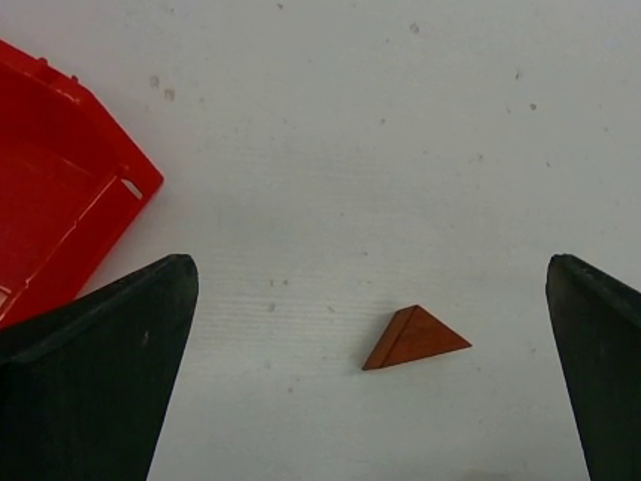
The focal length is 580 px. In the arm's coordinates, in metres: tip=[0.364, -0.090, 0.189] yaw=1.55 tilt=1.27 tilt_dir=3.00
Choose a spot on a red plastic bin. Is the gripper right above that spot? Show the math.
Red plastic bin: pixel (27, 180)
Where the gripper would land: (247, 374)
Gap right in the image ≈ -0.122 m
Gap up in the image ≈ 0.089 m
Image right, in the arm's axes = (cos(yaw), sin(yaw)) = (cos(1.55), sin(1.55)) = (0.021, 1.000)
Image up, in the arm's axes = (-sin(yaw), cos(yaw)) = (-1.000, 0.021)
Move = gap right × image right + gap up × image up = -0.122 × (0.021, 1.000) + 0.089 × (-1.000, 0.021) = (-0.092, -0.120) m
Goal = tip + move = (0.364, -0.090) + (-0.092, -0.120) = (0.272, -0.210) m
Distance to move = √((-0.092)² + (-0.120)²) = 0.151 m
Lined up (within 0.02 m)? 0.151 ≥ 0.02, so no
